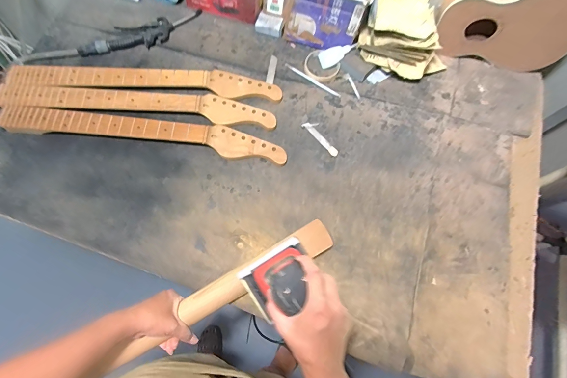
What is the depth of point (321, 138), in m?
0.692
